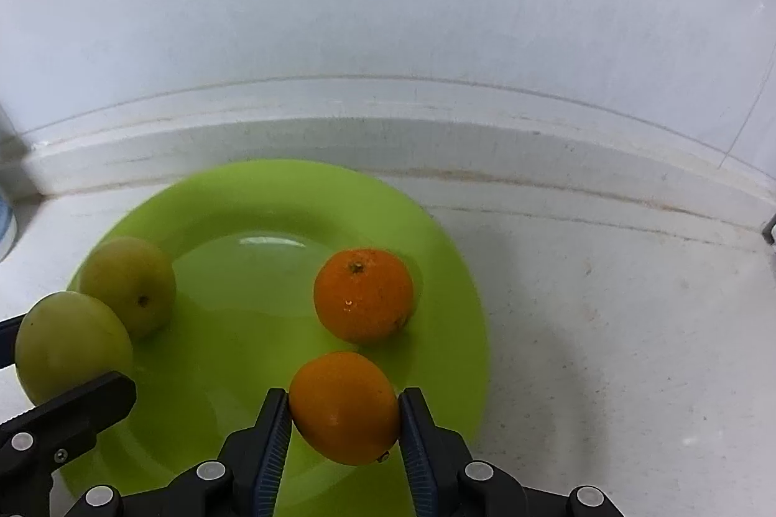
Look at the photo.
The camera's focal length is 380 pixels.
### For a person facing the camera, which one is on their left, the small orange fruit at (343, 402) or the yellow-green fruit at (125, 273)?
the small orange fruit

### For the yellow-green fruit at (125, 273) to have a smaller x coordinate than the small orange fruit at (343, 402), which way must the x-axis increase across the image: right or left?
right

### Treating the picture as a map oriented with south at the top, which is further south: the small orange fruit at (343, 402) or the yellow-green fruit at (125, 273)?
the yellow-green fruit

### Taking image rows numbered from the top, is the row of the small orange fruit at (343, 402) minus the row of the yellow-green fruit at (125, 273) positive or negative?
positive

